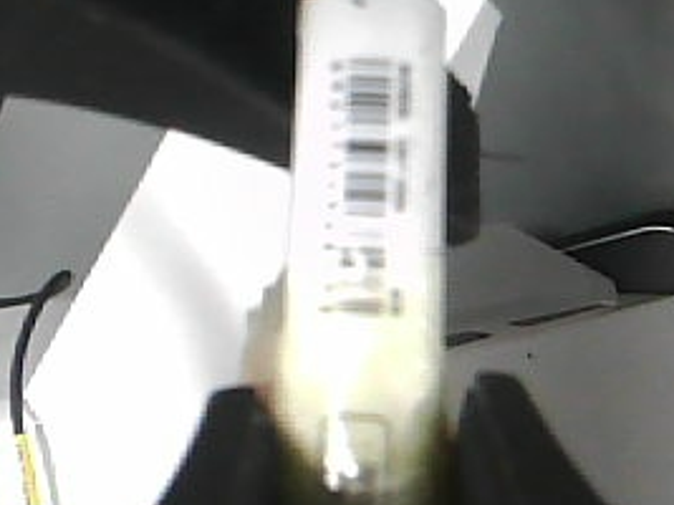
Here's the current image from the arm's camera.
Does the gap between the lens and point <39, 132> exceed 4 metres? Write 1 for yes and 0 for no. 0
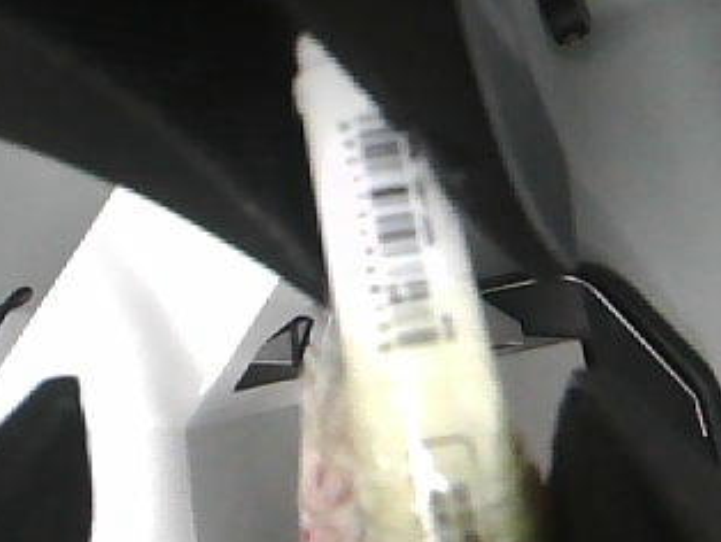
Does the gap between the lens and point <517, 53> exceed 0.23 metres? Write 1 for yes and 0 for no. 0
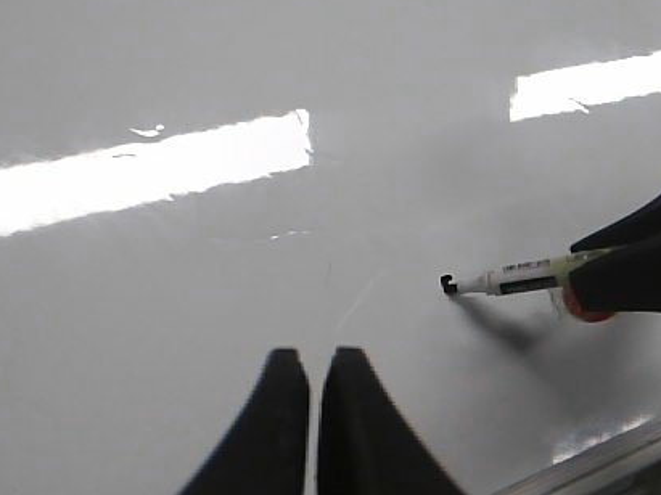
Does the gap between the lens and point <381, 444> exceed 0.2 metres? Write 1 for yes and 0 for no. 0
